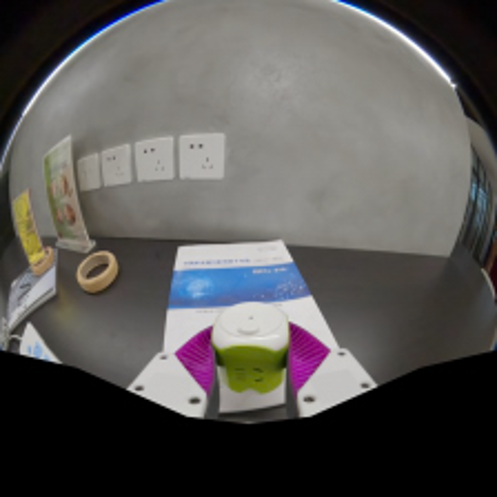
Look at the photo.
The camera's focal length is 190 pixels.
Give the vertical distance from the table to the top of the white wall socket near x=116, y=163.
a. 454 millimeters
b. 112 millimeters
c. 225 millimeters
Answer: c.
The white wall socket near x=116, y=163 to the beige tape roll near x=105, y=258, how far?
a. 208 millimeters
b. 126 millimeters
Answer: a.
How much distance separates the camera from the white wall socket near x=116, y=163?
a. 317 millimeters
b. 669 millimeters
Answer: a.
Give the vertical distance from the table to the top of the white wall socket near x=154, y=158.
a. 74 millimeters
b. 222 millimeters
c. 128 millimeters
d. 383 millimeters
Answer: b.
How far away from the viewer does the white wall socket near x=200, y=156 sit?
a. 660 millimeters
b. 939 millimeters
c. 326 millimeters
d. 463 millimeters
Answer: c.
